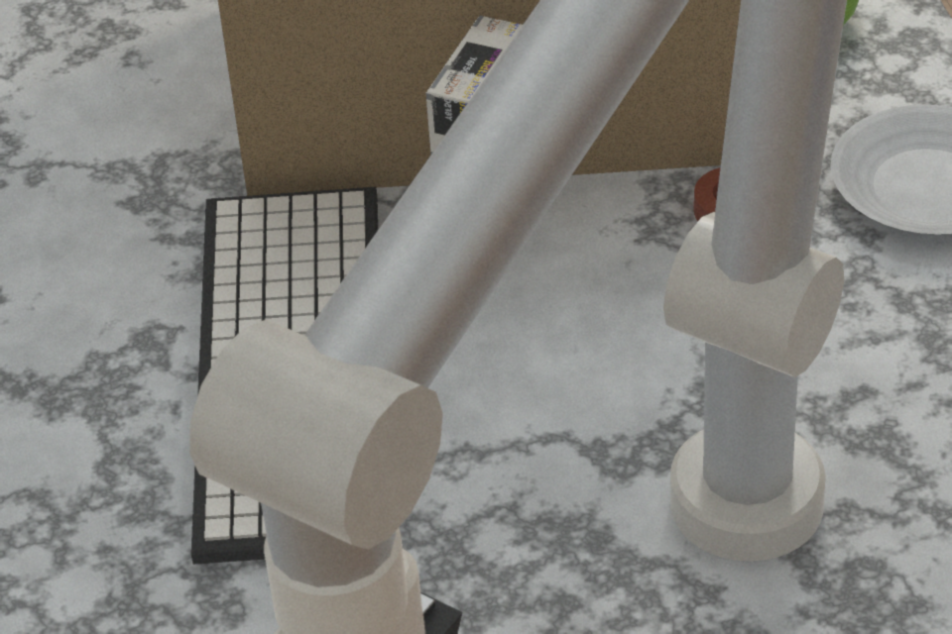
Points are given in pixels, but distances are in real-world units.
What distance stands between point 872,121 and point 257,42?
1.561 feet

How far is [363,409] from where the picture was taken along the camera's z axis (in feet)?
3.537

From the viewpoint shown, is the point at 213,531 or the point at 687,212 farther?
the point at 687,212

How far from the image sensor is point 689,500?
64.38 inches

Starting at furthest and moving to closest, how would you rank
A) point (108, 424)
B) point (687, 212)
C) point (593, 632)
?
point (687, 212) → point (108, 424) → point (593, 632)

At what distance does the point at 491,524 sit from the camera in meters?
1.676

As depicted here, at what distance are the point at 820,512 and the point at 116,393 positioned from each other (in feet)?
1.656

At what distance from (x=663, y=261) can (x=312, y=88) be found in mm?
289

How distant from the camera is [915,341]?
5.841 ft

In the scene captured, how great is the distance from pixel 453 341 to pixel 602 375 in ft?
2.100

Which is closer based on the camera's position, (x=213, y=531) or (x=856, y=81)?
(x=213, y=531)

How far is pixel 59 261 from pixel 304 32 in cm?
25.8

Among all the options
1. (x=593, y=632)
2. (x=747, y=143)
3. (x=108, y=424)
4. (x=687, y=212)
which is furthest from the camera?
(x=687, y=212)

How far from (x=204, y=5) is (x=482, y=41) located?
41.2 centimetres

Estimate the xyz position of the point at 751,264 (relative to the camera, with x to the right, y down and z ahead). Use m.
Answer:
(0.164, -0.031, 1.495)

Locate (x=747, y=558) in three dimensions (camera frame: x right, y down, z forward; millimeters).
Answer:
(176, 157, 1634)

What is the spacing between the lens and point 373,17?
1.819 metres

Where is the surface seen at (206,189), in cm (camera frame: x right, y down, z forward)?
(-20.8, -9.8, 194.0)

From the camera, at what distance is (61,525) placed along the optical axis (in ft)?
5.560

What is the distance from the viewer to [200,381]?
5.799 feet

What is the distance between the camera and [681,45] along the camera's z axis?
184.8 cm

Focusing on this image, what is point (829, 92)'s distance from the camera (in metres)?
1.442

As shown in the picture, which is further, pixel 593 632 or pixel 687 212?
pixel 687 212
